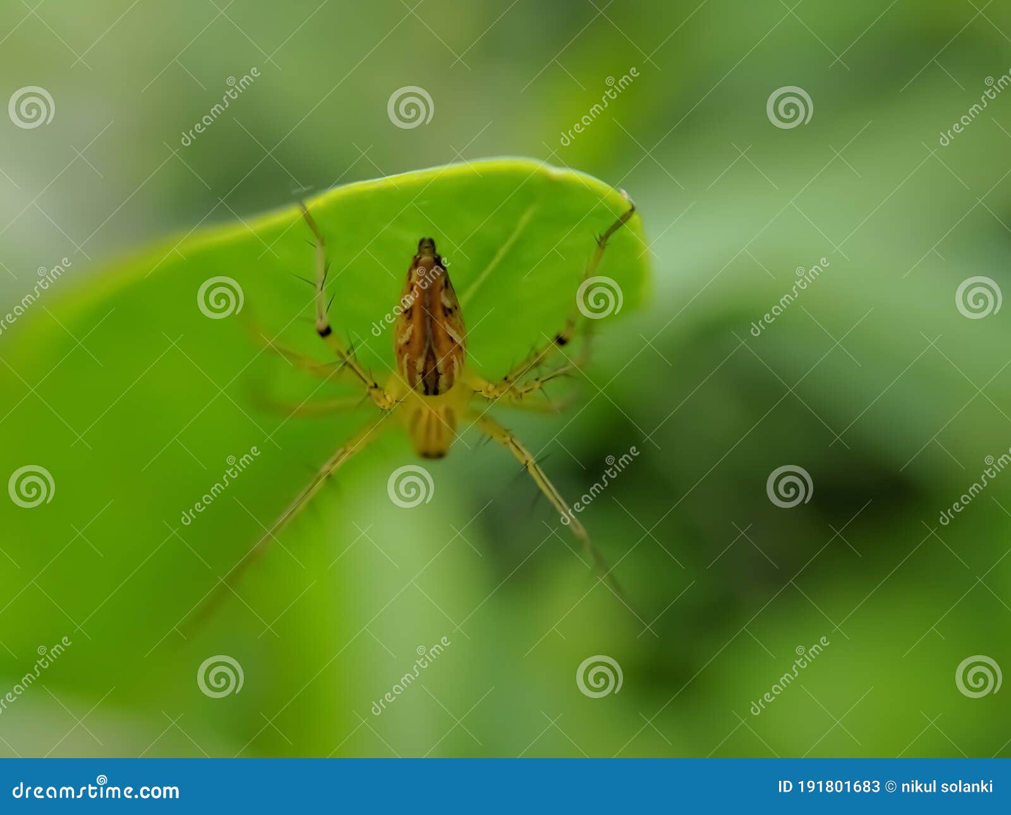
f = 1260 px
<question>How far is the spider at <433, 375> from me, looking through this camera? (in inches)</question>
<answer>roughly 2.0 inches</answer>
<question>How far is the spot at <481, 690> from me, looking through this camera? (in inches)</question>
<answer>roughly 2.0 inches</answer>
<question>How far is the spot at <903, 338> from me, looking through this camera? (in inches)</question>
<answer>roughly 2.1 inches</answer>
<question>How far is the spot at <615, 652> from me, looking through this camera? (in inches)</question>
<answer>roughly 2.2 inches</answer>
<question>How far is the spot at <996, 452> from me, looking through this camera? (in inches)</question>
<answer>roughly 2.1 inches</answer>
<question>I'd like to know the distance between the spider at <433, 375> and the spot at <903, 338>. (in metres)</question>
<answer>roughly 0.020 metres</answer>
